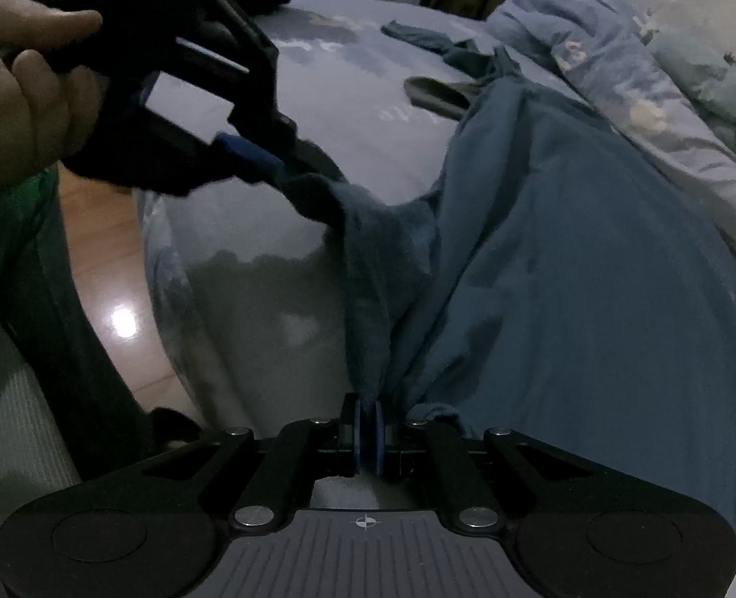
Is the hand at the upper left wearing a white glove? No, it's bare.
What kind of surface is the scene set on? It is a bed with a pale sheet, beside a shiny wooden-looking floor.
How far from the camera would you say the blue garment located at (574,277) is, in cm? roughly 23.9 cm
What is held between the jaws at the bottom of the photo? Part of a blue cloth item
Find the distance between the pale bed located at (320,100) and the blue garment located at (574,277). I need it in cm. roughly 25.6 cm
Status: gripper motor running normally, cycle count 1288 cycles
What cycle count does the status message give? 1288 cycles
